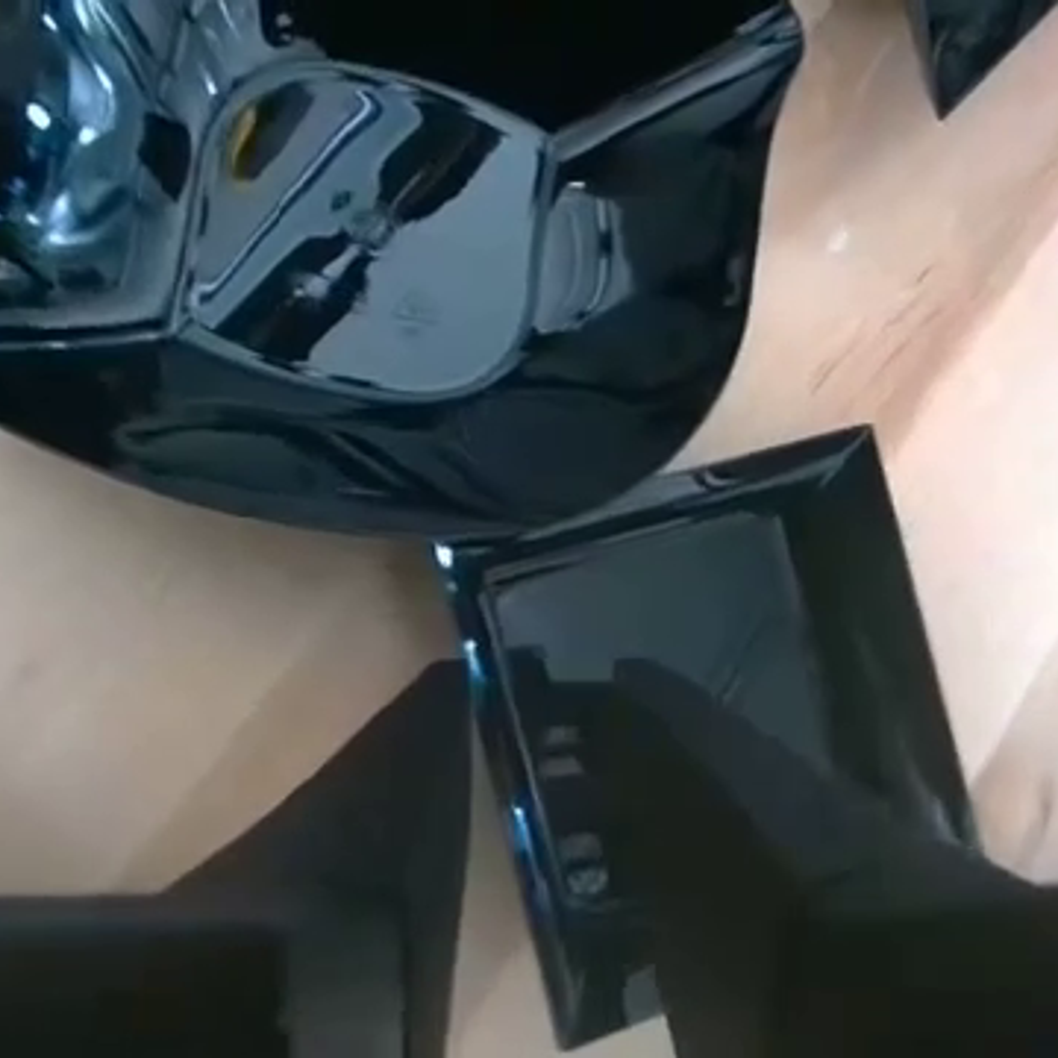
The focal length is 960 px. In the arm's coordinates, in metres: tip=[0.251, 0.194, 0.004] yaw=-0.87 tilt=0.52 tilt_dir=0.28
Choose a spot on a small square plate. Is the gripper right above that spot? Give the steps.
Small square plate: at (733, 648)
Going straight down, the gripper lands at: (549, 695)
Gap right in the image ≈ 0.024 m
Gap up in the image ≈ 0.005 m
Image right, in the arm's axes = (cos(yaw), sin(yaw)) = (cos(-0.87), sin(-0.87)) = (0.645, -0.764)
Image up, in the arm's axes = (-sin(yaw), cos(yaw)) = (0.764, 0.645)
Move = gap right * image right + gap up * image up = 0.024 * (0.645, -0.764) + 0.005 * (0.764, 0.645) = (0.019, -0.015) m
New position = tip + move = (0.251, 0.194) + (0.019, -0.015) = (0.270, 0.179) m
Length of the move = sqrt(0.019^2 + (-0.015)^2) = 0.024 m
Lined up (within 0.02 m)? 0.024 >= 0.02, so no
